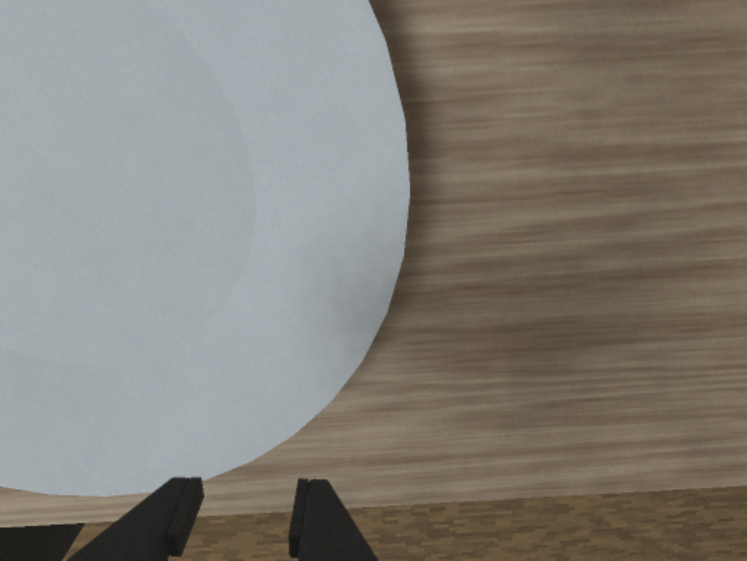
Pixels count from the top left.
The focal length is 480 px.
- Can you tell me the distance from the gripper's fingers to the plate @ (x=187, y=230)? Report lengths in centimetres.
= 10.9
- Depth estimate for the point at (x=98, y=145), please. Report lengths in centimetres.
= 17.1
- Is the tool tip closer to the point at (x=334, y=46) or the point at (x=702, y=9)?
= point at (x=334, y=46)
